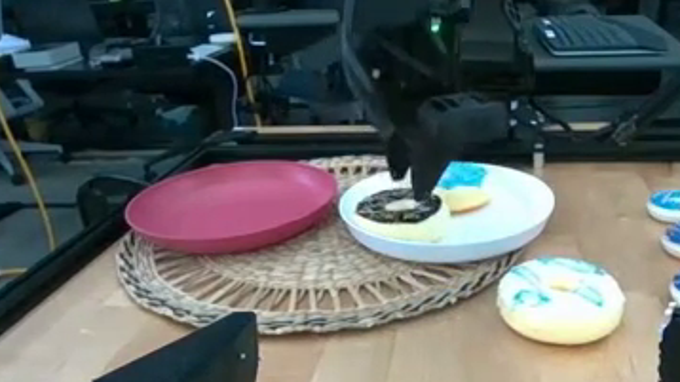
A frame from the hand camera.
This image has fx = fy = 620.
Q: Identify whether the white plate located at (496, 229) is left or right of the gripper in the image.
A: It's right for the white plate located at (496, 229).
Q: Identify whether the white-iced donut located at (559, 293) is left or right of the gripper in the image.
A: It's right for the white-iced donut located at (559, 293).
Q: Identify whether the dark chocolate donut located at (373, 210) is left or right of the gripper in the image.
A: It's left for the dark chocolate donut located at (373, 210).
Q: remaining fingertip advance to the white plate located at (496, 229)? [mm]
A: Roughly 389 mm ahead of the tips.
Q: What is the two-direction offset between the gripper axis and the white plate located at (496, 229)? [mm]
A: The in-plane displacement from the gripper axis to the white plate located at (496, 229) amounts to 64 mm to the right and 116 mm down.
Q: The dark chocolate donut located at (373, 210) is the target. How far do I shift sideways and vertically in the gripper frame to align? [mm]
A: The sideways and vertical offset from the gripper's axis to the dark chocolate donut located at (373, 210) is 40 mm to the left and 105 mm down.
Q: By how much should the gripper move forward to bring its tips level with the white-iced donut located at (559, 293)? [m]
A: About 0.275 m.
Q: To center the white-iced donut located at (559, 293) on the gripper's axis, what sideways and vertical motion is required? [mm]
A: The alignment correction needed for the white-iced donut located at (559, 293) in gripper coordinates is 91 mm to the right and 121 mm down.
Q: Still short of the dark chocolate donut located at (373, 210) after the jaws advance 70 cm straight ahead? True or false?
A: false
